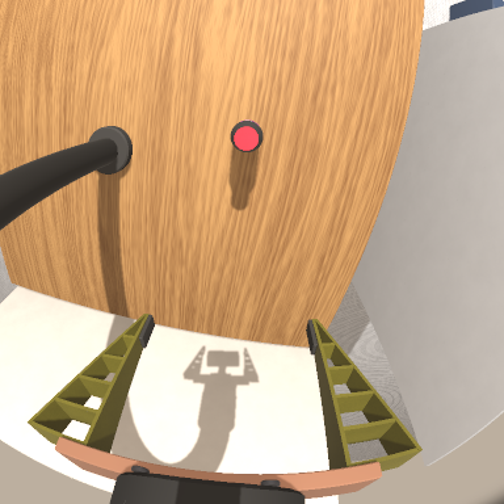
### Horizontal and vertical move so the jaws point at the bottle?
Roughly 0.5 cm to the right and 7.4 cm up.

### Horizontal and vertical move so the jaws point at the point at (274, 116)?
Roughly 4.8 cm to the right and 10.1 cm up.

### Please report the left/right offset of the point at (208, 235) from the gripper.
It comes to 6.9 cm to the left.

### Euclidean distance, fingertips → the point at (230, 261)?
That's about 40.3 cm.

### Report the distance the bottle lies ahead of the fingertips along the gripper's heading.
Still 23.7 cm.

